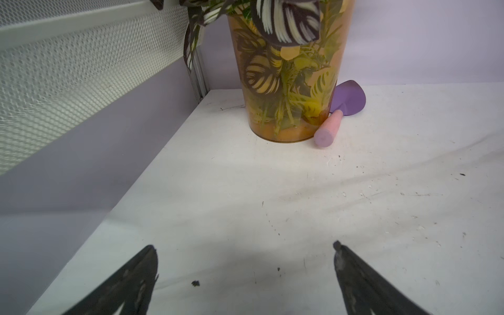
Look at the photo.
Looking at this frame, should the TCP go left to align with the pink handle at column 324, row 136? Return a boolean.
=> false
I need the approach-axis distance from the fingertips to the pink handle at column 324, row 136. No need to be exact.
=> about 0.17 metres
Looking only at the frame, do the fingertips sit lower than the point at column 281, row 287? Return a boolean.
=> false
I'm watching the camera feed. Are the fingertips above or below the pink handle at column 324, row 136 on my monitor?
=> below
